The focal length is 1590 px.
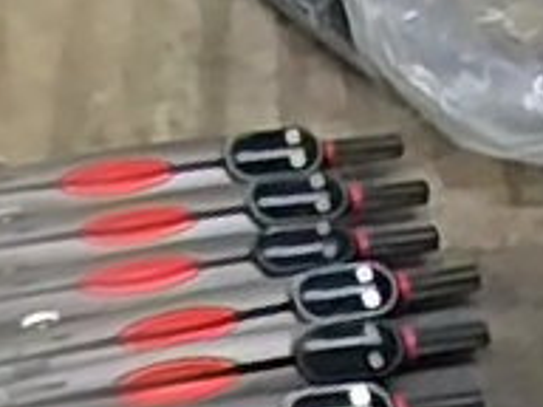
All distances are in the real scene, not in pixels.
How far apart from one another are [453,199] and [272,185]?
47 mm

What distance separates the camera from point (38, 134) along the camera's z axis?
39.3 cm

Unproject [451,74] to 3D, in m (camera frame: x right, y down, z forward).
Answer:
(0.042, -0.030, 0.379)

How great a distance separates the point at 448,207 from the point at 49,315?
0.335 ft

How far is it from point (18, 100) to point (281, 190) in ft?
0.248

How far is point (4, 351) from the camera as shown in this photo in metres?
0.341

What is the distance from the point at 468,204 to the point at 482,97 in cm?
2.8

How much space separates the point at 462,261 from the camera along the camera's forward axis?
377 mm

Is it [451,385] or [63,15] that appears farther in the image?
[63,15]

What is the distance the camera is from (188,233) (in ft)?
1.189

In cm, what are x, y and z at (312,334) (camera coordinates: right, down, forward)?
(0.9, 2.8, 34.4)

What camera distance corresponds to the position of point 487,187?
15.49 inches

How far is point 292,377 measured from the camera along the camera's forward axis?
13.21 inches

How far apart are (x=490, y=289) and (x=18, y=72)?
13.2 centimetres

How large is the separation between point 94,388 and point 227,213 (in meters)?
0.057

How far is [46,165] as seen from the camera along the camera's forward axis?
37.7 centimetres

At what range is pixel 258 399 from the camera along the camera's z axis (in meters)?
0.332

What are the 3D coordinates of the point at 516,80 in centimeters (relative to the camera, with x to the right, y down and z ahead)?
(5.7, -2.9, 38.0)

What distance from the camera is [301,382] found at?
0.335m
